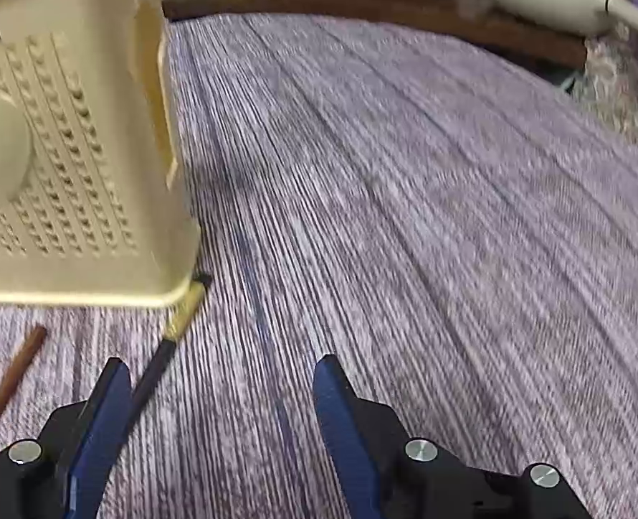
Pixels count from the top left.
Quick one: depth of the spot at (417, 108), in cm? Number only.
34.1

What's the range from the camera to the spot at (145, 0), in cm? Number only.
12.7

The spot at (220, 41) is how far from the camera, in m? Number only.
0.460

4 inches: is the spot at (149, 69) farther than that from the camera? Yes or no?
Yes.

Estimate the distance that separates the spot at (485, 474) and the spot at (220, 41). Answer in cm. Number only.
50.2

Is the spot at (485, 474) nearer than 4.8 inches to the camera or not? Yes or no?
Yes.

